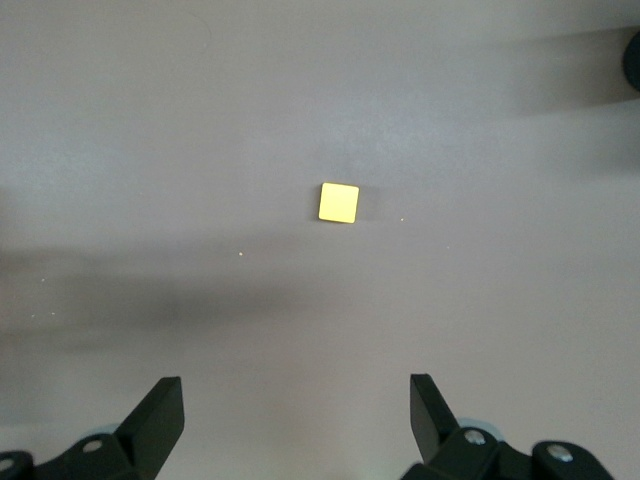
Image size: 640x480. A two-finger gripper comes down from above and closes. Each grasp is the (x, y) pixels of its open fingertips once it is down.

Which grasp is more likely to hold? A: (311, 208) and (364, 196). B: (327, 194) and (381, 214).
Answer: A

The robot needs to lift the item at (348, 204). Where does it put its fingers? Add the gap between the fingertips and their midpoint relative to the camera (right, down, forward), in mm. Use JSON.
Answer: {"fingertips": [[313, 201], [363, 204]], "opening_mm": 71, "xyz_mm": [23, -55, 555]}

